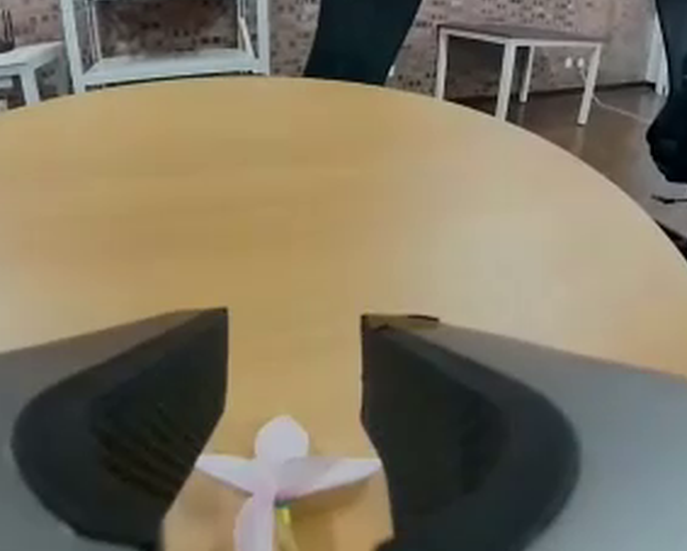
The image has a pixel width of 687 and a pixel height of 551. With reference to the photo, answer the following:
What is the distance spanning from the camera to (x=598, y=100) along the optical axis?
322.7 centimetres

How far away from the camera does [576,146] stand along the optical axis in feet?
7.613

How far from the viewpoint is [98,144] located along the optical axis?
41.7cm

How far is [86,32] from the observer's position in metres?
1.534

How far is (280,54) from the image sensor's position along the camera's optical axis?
2.107 metres

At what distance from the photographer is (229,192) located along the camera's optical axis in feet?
1.163

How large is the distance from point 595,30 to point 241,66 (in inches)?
158.87

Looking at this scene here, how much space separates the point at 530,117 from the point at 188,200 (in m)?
3.183

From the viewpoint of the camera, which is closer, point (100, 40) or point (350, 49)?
point (350, 49)

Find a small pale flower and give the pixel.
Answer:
[280,479]

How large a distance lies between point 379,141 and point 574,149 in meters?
2.489

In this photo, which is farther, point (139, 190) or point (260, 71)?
point (260, 71)

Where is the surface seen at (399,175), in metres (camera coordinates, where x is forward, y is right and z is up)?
(0.391, 0.063, 0.105)

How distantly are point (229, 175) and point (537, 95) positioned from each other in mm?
3920

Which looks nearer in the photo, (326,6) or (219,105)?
(219,105)

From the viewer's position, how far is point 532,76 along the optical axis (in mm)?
3093

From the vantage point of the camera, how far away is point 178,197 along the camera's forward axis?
34.0 cm

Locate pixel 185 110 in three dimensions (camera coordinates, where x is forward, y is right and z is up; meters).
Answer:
(0.535, -0.269, 0.266)
